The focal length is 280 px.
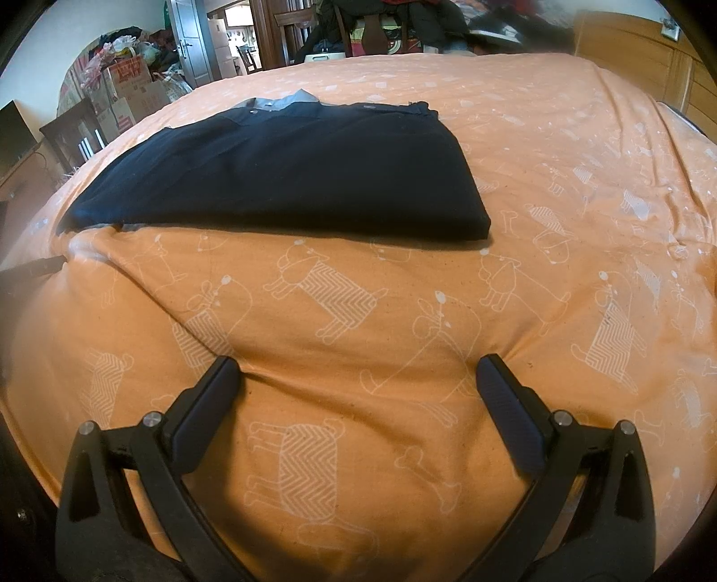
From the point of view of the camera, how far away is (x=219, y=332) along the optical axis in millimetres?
135

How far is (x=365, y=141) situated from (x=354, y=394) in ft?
0.66

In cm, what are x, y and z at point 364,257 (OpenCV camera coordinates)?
(0.5, -2.0, 16.3)

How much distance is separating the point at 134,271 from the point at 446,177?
9.70 inches

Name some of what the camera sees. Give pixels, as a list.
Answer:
- bed [560, 134]

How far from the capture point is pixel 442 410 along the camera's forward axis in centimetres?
11.1

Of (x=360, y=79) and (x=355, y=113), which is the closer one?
(x=355, y=113)

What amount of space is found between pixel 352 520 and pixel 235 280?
0.460 feet

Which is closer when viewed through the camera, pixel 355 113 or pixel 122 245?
pixel 122 245

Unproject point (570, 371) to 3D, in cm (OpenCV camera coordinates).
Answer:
(10.9, 4.1, 10.6)

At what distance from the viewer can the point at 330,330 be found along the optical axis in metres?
0.13

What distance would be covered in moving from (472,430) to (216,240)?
195 mm

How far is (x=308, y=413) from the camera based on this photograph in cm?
11.5

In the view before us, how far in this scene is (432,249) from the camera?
167 millimetres

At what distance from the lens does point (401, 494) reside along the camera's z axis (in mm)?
90

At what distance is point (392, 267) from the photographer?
15.7 cm

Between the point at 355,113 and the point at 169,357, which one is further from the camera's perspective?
the point at 355,113

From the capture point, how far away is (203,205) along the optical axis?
18.7cm
